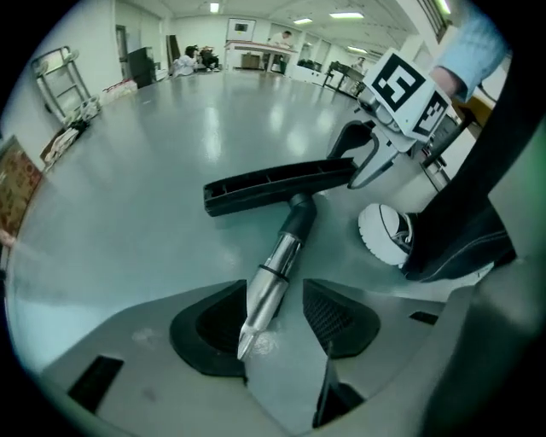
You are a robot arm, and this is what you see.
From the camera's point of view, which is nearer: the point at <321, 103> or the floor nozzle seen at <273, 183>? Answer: floor nozzle seen at <273, 183>
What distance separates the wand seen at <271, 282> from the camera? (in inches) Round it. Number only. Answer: 5
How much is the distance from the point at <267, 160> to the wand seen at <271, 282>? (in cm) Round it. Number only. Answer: 23
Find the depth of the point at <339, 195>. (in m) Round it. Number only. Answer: 0.25
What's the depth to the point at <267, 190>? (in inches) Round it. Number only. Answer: 6
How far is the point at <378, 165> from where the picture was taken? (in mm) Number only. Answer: 146
